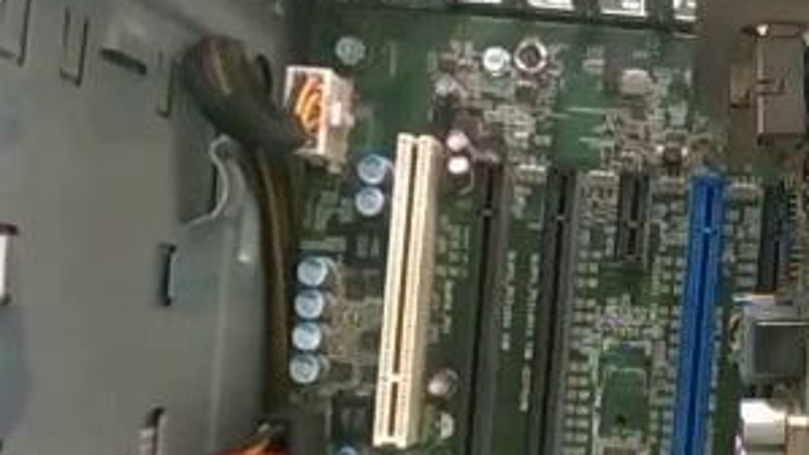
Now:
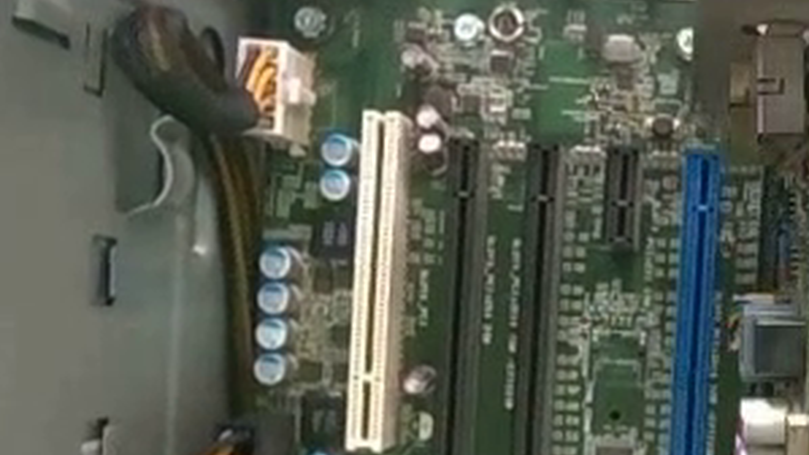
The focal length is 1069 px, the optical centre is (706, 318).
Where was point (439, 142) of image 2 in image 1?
[467, 164]
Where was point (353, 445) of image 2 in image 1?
[379, 440]
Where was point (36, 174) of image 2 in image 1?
[114, 187]
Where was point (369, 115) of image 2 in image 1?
[403, 137]
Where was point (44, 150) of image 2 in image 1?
[121, 165]
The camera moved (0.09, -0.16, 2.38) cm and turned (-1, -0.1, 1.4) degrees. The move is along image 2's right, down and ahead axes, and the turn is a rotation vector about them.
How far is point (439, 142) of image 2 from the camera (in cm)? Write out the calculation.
Match in image 1: (467, 164)
Lens distortion: small
With the camera's turn undone = (467, 164) rotated by (1, 0.1, -1.4) degrees = (464, 151)
Disparity in x = 464 − 439 = 25 px
Pixels from centre = 464 − 706 = -242 px
Depth = (focal length × move right − pixels from centre × move ahead) ÷ disparity = (1069 × 0.09 − (-242) × 2.38) ÷ 25 = (96.21 − (-575.96)) ÷ 25 = 672.17 ÷ 25 = 26.9 cm
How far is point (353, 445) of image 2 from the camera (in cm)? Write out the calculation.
Match in image 1: (379, 440)
Lens distortion: small
With the camera's turn undone = (379, 440) rotated by (1, 0.1, -1.4) degrees = (385, 429)
Disparity in x = 385 − 353 = 32 px
Pixels from centre = 385 − 706 = -321 px
Depth = (focal length × move right − pixels from centre × move ahead) ÷ disparity = (1069 × 0.09 − (-321) × 2.38) ÷ 32 = (96.21 − (-763.98)) ÷ 32 = 860.19 ÷ 32 = 26.9 cm
